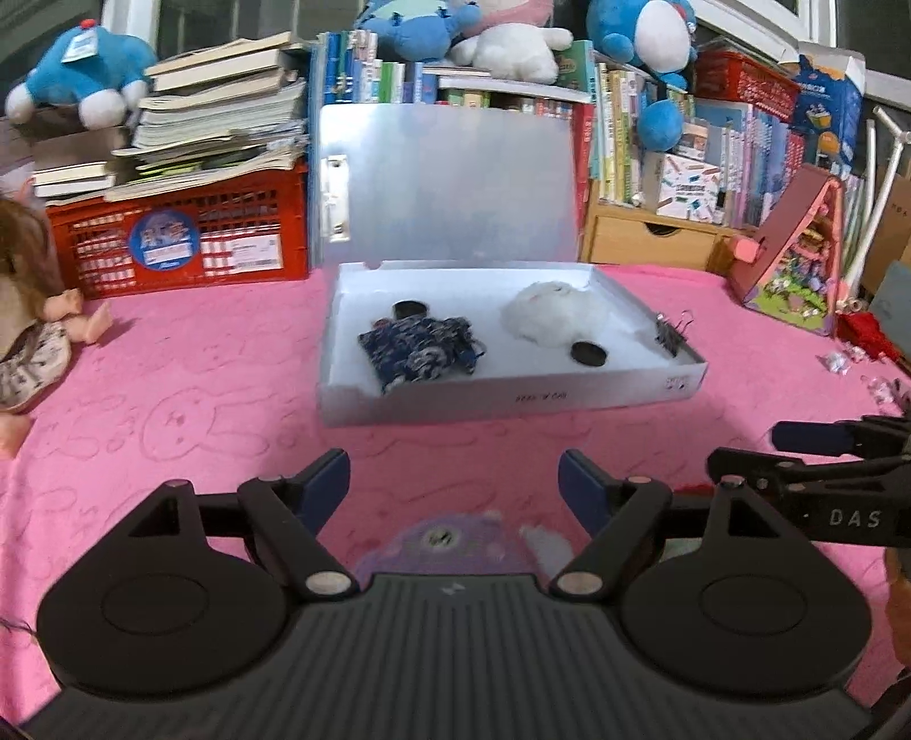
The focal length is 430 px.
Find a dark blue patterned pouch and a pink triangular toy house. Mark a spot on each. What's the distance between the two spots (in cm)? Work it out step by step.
Dark blue patterned pouch: at (422, 351), depth: about 29.8 cm
Pink triangular toy house: at (797, 257), depth: about 46.1 cm
Difference in the image plane: about 54.4 cm
Depth difference = 46.1 - 29.8 = 16.3 cm
Total distance = sqrt(difference in the image plane^2 + depth difference^2) = sqrt(54.4^2 + 16.3^2) = 56.8 cm
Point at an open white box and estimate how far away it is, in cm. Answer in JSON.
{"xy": [513, 398], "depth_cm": 27.7}
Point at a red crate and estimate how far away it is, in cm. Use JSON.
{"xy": [182, 239], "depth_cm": 42.1}
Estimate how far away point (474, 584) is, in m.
0.060
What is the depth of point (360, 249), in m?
0.445
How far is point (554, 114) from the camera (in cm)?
48.6
